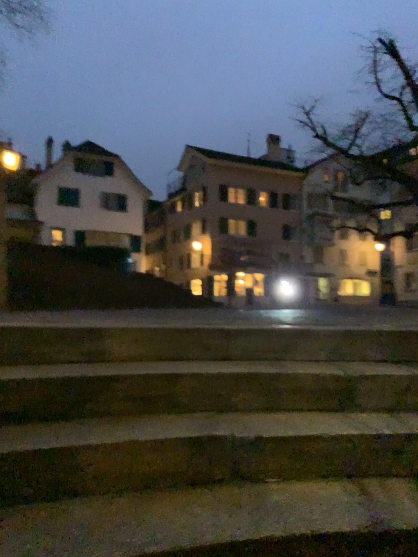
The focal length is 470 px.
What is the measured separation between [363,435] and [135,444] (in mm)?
803

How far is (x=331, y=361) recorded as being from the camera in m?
2.22

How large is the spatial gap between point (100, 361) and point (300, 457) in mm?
883

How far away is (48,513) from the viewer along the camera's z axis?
127 centimetres

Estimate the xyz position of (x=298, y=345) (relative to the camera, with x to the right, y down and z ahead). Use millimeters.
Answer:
(444, 362, 2299)

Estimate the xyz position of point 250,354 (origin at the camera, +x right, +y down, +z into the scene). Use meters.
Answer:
(0.20, 0.39, 2.23)

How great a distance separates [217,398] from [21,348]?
0.82 metres

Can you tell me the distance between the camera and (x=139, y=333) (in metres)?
2.14

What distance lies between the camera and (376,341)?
2.31 metres

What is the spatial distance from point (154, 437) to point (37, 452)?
0.35 meters

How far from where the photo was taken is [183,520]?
128cm

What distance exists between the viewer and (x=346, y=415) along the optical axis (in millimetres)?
1812

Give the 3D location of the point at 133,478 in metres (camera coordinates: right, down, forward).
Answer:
(-0.23, 0.64, 1.45)

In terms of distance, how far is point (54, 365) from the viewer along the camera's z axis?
173cm

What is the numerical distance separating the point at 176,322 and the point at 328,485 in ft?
3.27

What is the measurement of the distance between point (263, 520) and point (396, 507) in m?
0.43

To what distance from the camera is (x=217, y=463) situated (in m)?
1.53

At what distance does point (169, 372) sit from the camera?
71.8 inches
